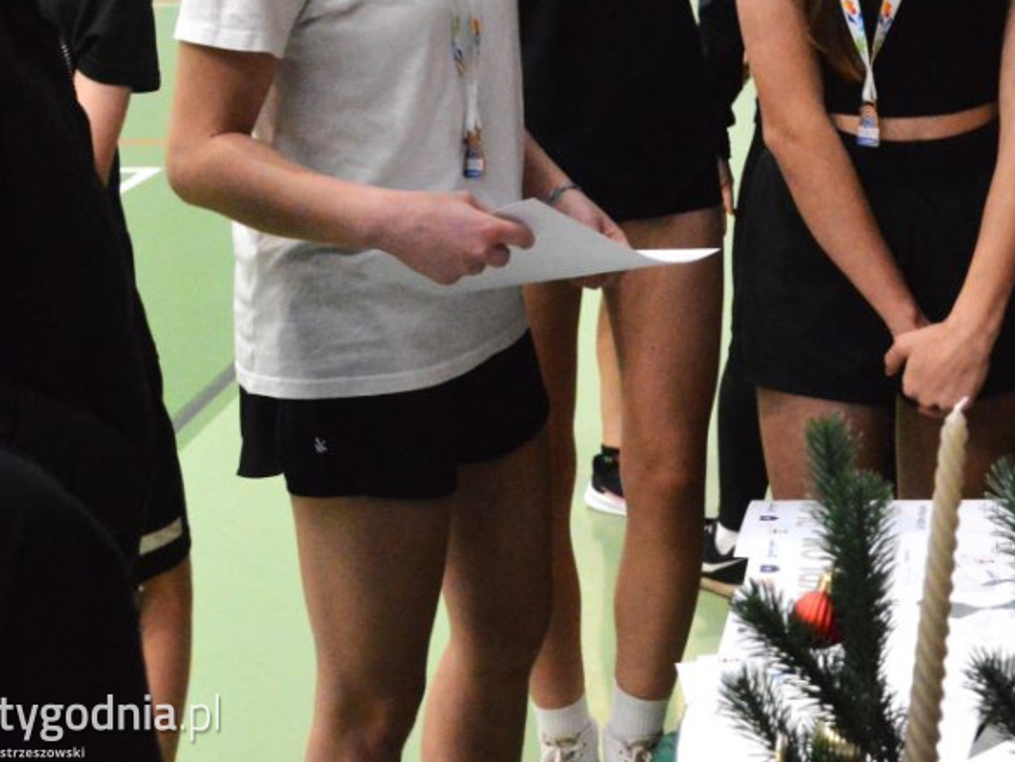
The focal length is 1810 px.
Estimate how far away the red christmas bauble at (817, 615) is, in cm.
83.6
